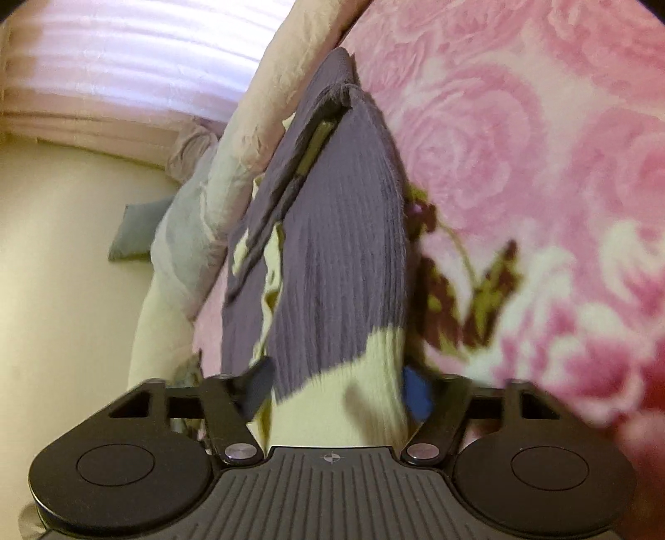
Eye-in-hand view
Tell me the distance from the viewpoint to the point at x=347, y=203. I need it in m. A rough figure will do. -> 0.24 meters.
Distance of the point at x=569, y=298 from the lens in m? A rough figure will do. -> 0.09 meters.
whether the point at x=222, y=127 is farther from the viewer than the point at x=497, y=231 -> Yes.
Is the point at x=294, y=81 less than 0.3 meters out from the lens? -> No.
